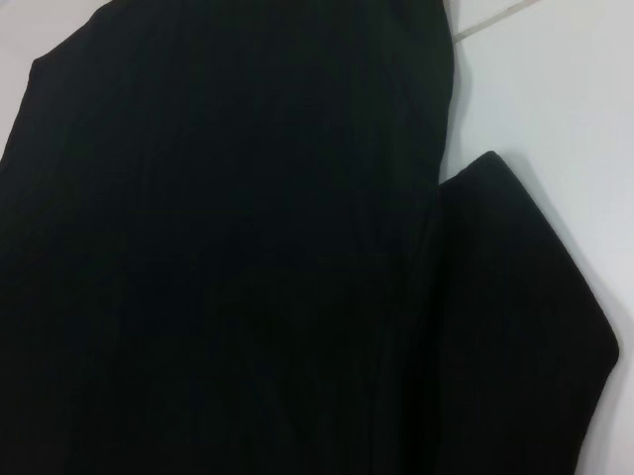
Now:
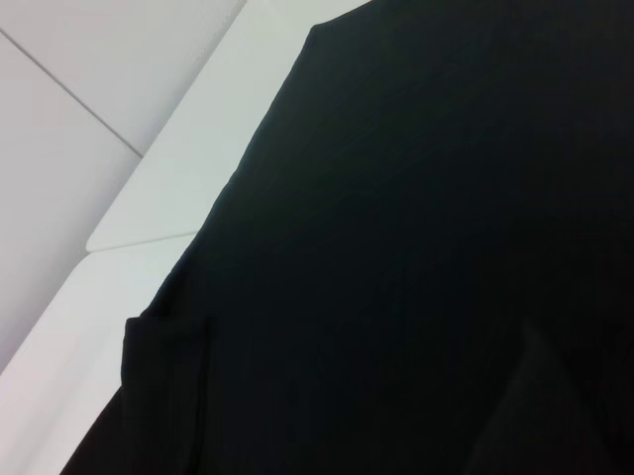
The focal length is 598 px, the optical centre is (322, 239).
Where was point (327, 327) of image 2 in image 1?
[64, 353]
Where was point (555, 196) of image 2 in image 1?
[220, 186]
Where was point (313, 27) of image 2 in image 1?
[34, 61]
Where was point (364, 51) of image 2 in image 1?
[76, 79]
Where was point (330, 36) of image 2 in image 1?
[50, 65]
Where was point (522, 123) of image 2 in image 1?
[196, 126]
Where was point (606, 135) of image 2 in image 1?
[250, 125]
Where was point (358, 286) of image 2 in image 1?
[86, 307]
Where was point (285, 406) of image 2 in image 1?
[37, 437]
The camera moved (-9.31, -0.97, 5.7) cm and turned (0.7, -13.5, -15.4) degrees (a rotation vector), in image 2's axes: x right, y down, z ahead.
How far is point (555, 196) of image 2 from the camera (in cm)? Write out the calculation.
In image 1: (220, 186)
Lens distortion: small
With the camera's turn undone = (220, 186) rotated by (-0.7, 13.5, 15.4) degrees = (377, 188)
Shift in x = 377 - 555 = -178 px
Pixels from centre = 377 - 322 = 55 px
Depth = (focal length * move right - pixels from centre * move ahead) / shift = (598 * (-9.31) - 55 * 5.7) / (-178) = (-5567.38 - 313.5) / (-178) = -5880.88 / (-178) = 33.0 cm
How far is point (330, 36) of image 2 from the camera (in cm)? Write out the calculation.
In image 1: (50, 65)
Lens distortion: small
With the camera's turn undone = (50, 65) rotated by (-0.7, 13.5, 15.4) degrees = (255, 40)
Shift in x = 255 - 330 = -75 px
Pixels from centre = 255 - 322 = -67 px
Depth = (focal length * move right - pixels from centre * move ahead) / shift = (598 * (-9.31) - (-67) * 5.7) / (-75) = (-5567.38 - (-381.9)) / (-75) = -5185.48 / (-75) = 69.1 cm
